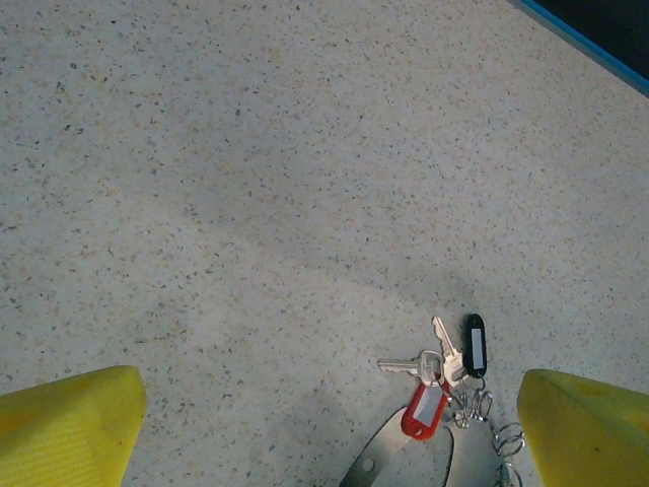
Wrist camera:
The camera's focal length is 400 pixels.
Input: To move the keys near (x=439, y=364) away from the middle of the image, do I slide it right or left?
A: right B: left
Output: A
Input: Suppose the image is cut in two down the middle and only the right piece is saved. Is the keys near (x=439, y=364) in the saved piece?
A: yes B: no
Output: A
